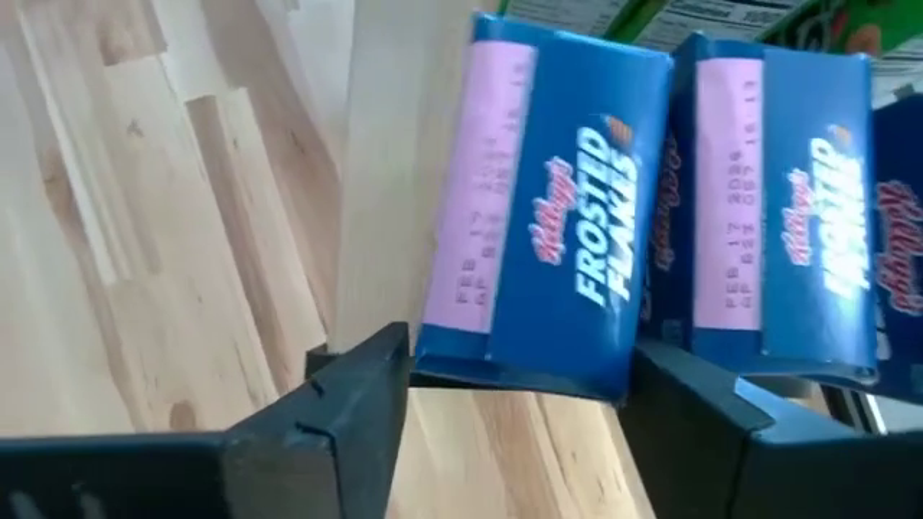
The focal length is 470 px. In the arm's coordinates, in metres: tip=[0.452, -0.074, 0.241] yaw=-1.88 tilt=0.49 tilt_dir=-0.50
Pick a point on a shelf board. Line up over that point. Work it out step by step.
Shelf board: at (387, 188)
Where the gripper would land: (515, 341)
Offset right in the image ≈ -0.038 m
Offset up in the image ≈ 0.062 m
Image right, in the arm's axes = (cos(yaw), sin(yaw)) = (cos(-1.88), sin(-1.88)) = (-0.304, -0.953)
Image up, in the arm's axes = (-sin(yaw), cos(yaw)) = (0.953, -0.304)
Move = offset right * image right + offset up * image up = -0.038 * (-0.304, -0.953) + 0.062 * (0.953, -0.304) = (0.071, 0.017) m
Goal = tip + move = (0.452, -0.074) + (0.071, 0.017) = (0.523, -0.057) m
Length of the move = sqrt(0.071^2 + 0.017^2) = 0.073 m
Already lined up (within 0.02 m)? 0.073 >= 0.02, so no
